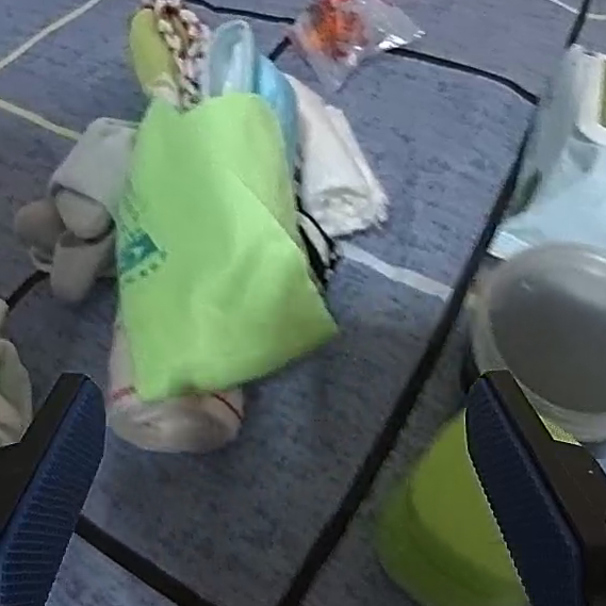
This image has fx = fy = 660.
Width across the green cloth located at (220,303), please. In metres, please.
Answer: 0.061
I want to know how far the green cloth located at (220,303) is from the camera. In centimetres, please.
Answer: 19.9
